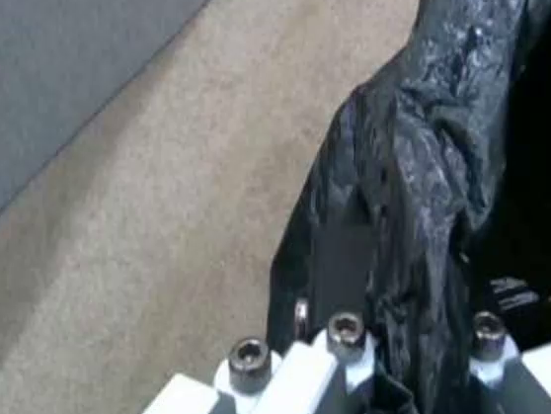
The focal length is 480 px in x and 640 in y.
How much greater is the camera distance to the surface at (268, 34) than to the surface at (503, 5)?

About 21.0 inches

Farther one, the surface at (100, 96) or the surface at (10, 109)?

The surface at (100, 96)

How far from the surface at (503, 5) is the surface at (100, 96)?

About 21.3 inches

